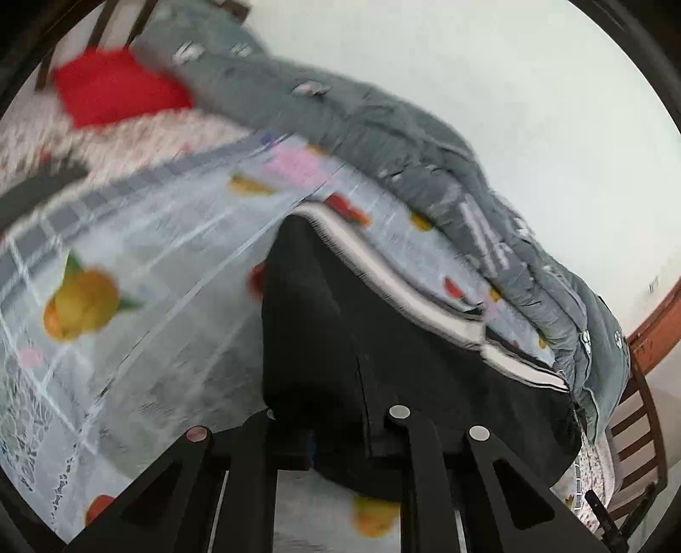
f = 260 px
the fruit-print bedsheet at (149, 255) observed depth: 156 mm
